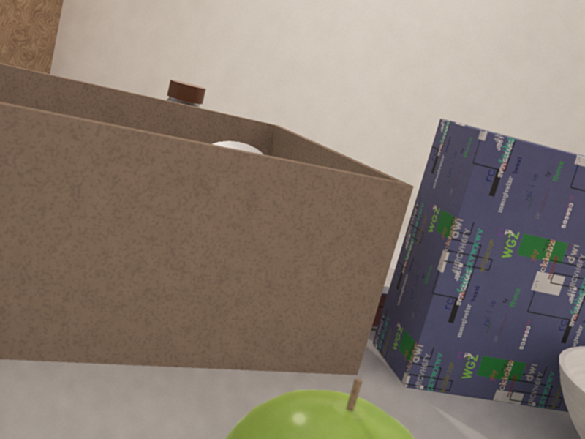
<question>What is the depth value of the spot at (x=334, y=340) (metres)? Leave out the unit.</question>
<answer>0.414</answer>
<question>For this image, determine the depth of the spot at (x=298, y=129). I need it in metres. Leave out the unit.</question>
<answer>1.055</answer>
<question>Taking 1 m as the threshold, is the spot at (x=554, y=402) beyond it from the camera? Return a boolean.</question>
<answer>false</answer>
